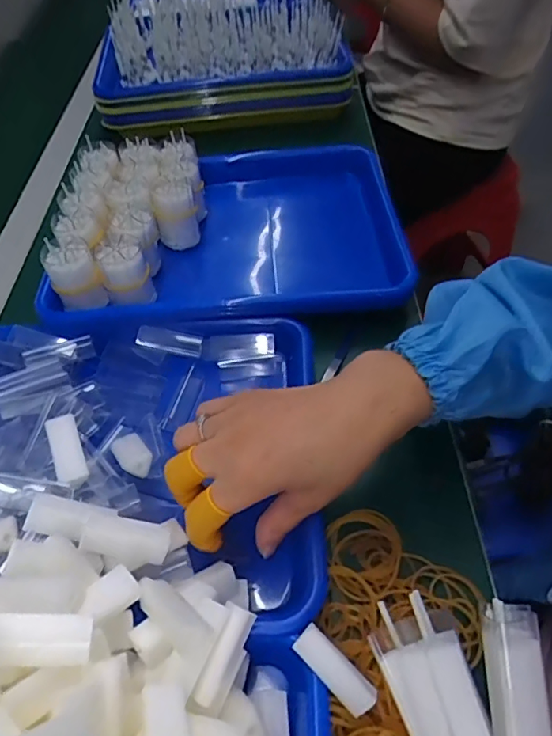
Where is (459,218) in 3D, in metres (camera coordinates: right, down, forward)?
(0.409, -0.331, 1.152)

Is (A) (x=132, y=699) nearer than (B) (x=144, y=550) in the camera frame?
Yes

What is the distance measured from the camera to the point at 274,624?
0.285 meters

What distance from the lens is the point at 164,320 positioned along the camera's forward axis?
1.466 ft

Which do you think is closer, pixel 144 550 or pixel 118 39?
pixel 144 550

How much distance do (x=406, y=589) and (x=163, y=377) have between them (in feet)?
0.816

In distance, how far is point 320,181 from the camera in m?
0.615

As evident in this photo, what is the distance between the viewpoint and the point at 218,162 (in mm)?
595

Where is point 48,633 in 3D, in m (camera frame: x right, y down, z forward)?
(-0.096, 0.112, 0.219)

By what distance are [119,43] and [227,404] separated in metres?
0.638

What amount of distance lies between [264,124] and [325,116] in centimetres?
8.8

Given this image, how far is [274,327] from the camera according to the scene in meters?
0.439

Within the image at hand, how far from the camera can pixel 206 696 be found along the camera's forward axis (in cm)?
24.6

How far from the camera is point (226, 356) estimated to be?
1.448 feet

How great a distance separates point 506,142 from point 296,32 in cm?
55.5

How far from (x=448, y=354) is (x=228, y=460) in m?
0.139

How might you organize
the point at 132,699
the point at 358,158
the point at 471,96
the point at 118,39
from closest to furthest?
the point at 132,699 < the point at 358,158 < the point at 118,39 < the point at 471,96

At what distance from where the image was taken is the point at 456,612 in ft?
1.006

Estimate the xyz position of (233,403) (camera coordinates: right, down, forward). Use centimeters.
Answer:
(-2.6, 2.2, 31.9)

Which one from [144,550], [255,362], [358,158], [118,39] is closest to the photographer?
[144,550]

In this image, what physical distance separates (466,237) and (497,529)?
822 millimetres

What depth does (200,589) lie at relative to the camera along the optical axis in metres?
0.274
